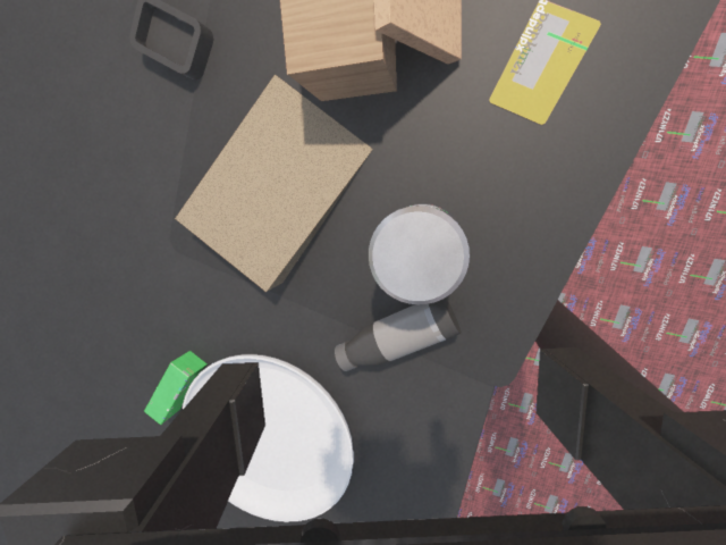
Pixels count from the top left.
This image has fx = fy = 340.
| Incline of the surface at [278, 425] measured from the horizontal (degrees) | 0 deg |
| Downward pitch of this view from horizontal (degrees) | 72 deg |
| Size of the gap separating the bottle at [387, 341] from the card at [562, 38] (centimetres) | 17.8 centimeters |
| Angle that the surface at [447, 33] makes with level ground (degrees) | 59 deg |
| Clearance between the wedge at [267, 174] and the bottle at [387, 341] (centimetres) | 9.6 centimeters |
